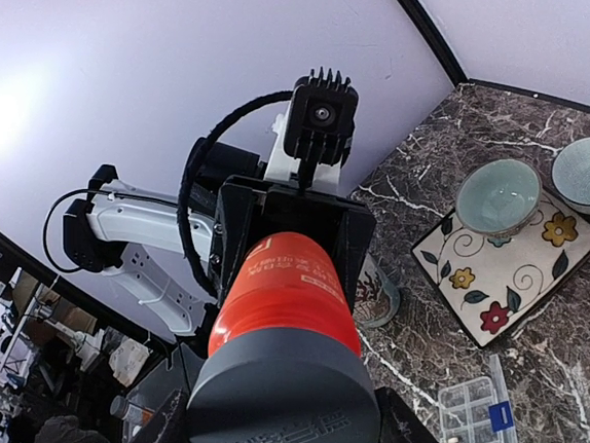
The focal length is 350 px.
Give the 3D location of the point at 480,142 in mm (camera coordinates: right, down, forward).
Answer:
(334, -143, 564)

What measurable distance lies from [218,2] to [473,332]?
67.8 centimetres

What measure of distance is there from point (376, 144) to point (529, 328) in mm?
536

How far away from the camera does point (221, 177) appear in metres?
0.295

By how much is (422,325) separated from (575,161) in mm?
302

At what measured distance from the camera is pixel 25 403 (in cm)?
222.7

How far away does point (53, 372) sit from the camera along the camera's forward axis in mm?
2677

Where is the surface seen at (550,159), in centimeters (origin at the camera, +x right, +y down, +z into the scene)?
(38.7, -9.5, 43.2)

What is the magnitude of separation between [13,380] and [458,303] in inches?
145.40

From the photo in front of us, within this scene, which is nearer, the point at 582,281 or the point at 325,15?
the point at 582,281

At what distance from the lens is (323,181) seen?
0.773 ft

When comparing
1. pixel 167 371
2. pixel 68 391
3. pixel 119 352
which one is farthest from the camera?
pixel 68 391

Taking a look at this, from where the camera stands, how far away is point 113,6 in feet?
1.684

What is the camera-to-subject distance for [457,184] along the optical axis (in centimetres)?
54.8

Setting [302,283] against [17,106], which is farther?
[17,106]

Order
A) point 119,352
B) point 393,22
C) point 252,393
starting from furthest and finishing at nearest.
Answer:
point 119,352
point 393,22
point 252,393

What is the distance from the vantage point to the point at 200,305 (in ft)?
1.866

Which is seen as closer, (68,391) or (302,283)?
(302,283)

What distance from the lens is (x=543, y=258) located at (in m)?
0.357

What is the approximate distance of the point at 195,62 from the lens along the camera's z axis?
60.7cm

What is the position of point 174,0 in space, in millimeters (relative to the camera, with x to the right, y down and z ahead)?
(-221, -415, 543)

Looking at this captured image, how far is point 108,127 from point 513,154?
0.734 m
